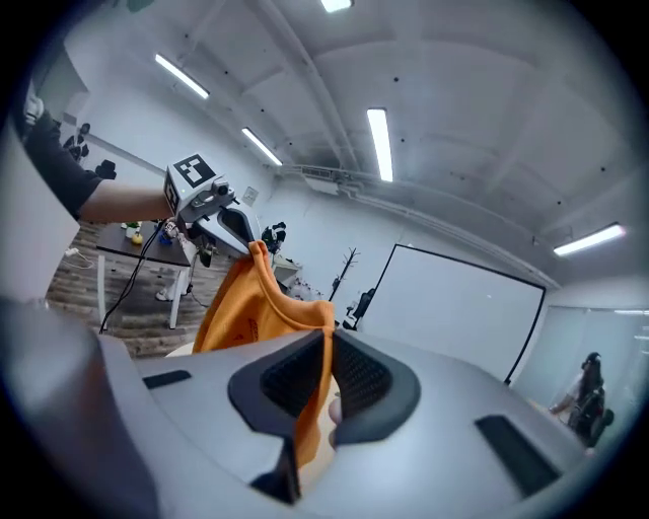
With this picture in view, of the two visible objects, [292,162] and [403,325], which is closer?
[403,325]

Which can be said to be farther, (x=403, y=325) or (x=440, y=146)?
(x=440, y=146)

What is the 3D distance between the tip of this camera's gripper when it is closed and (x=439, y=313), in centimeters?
111.8

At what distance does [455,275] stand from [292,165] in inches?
159.42

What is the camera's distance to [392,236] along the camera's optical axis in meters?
3.104

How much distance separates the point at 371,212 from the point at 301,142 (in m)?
2.345

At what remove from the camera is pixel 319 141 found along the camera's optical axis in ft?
9.166

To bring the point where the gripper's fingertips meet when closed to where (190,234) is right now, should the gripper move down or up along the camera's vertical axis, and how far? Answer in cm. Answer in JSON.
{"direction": "up", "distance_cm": 9.0}

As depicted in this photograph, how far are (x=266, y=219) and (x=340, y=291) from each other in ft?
11.394

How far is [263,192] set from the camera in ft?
15.184

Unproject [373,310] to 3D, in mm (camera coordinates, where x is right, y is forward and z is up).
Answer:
(379, 1263, -472)

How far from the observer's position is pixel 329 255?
3.602 m

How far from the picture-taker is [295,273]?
390.5 centimetres

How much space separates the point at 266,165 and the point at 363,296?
15.667 ft

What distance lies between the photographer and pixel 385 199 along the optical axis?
3.161 meters

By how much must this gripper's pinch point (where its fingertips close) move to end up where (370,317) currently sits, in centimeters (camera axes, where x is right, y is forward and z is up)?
(36.1, 115.4, -48.3)

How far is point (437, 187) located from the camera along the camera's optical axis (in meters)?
2.597

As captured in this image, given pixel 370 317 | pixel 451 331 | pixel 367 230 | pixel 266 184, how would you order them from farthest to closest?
pixel 266 184, pixel 367 230, pixel 370 317, pixel 451 331

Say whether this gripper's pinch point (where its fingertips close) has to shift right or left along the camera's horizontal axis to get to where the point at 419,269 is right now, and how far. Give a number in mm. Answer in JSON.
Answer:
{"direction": "right", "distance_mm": 699}

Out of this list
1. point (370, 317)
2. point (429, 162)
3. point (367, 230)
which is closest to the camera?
point (370, 317)

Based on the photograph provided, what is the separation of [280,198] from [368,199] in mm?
3129

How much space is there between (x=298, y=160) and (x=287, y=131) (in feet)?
3.454

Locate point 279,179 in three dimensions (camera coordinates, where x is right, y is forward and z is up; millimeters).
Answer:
(-1812, 4917, 2742)

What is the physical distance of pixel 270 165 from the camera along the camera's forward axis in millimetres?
4177

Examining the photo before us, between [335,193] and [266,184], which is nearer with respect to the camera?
[335,193]

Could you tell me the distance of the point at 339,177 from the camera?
3278 millimetres

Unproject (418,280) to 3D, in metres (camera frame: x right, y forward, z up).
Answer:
(0.674, 1.065, -0.180)
